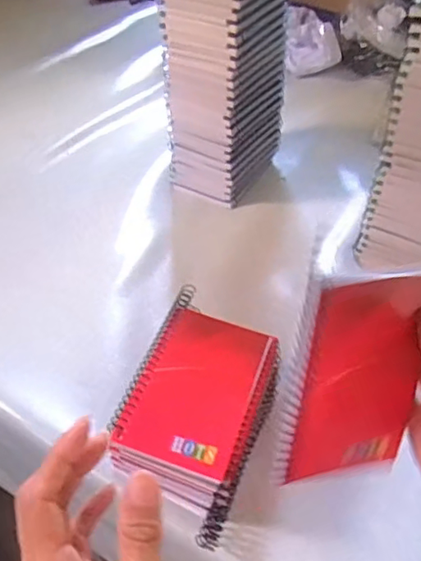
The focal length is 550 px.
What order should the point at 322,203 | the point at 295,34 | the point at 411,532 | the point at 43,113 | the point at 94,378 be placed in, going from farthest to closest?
the point at 295,34 > the point at 43,113 > the point at 322,203 > the point at 94,378 > the point at 411,532

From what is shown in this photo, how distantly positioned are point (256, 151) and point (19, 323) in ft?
1.126

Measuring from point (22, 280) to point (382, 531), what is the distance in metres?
0.409

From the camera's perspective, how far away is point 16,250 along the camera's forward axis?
0.617 metres

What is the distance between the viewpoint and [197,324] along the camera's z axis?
0.443 m

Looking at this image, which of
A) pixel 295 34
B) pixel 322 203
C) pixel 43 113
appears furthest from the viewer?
pixel 295 34

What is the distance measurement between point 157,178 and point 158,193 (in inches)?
1.13

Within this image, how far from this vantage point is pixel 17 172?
0.698m

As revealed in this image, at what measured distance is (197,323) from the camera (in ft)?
1.456

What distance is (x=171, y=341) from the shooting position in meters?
0.426

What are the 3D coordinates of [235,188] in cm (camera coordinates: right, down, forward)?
(3.0, -11.0, 65.8)

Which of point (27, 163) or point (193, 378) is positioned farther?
point (27, 163)

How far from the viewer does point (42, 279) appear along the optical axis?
58.3 cm

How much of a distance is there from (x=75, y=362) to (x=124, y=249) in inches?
6.28

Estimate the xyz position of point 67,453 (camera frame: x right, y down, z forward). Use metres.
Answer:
(-0.066, 0.079, 0.253)

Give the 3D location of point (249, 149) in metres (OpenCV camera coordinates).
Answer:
(0.046, -0.154, 0.651)

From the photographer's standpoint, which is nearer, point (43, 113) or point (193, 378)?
point (193, 378)

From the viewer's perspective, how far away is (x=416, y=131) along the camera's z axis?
501mm

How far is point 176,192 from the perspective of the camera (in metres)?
0.682

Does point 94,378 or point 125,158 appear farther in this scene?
point 125,158

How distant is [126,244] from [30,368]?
0.189 metres

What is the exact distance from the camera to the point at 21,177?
0.694 m

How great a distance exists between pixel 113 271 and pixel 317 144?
1.139 ft
